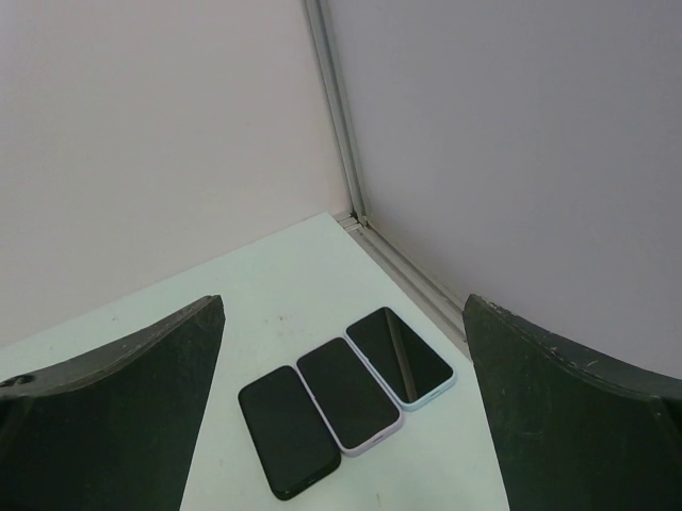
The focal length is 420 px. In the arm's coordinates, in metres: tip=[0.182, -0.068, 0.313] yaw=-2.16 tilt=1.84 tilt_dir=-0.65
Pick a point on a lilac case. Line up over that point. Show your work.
Lilac case: pixel (348, 394)
Where the gripper would land: below the picture
Error right in the picture ≈ -0.065 m
Error up in the picture ≈ 0.183 m
Picture right, in the arm's axes = (cos(yaw), sin(yaw)) = (cos(-2.16), sin(-2.16)) = (-0.556, -0.831)
Picture up, in the arm's axes = (-sin(yaw), cos(yaw)) = (0.831, -0.556)
Move = error right · picture right + error up · picture up = -0.065 · (-0.556, -0.831) + 0.183 · (0.831, -0.556) = (0.188, -0.048) m
Target = tip + move = (0.182, -0.068) + (0.188, -0.048) = (0.370, -0.116) m
Distance to move = √(0.188² + (-0.048)²) = 0.194 m
Lined up already (within 0.02 m)? 0.194 ≥ 0.02, so no
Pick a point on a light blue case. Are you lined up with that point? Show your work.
Light blue case: pixel (400, 355)
Where the gripper would land: below the picture
Error right in the picture ≈ -0.002 m
Error up in the picture ≈ 0.227 m
Picture right, in the arm's axes = (cos(yaw), sin(yaw)) = (cos(-2.16), sin(-2.16)) = (-0.556, -0.831)
Picture up, in the arm's axes = (-sin(yaw), cos(yaw)) = (0.831, -0.556)
Move = error right · picture right + error up · picture up = -0.002 · (-0.556, -0.831) + 0.227 · (0.831, -0.556) = (0.190, -0.125) m
Target = tip + move = (0.182, -0.068) + (0.190, -0.125) = (0.372, -0.193) m
Distance to move = √(0.190² + (-0.125)²) = 0.227 m
Lined up (within 0.02 m)? 0.227 ≥ 0.02, so no
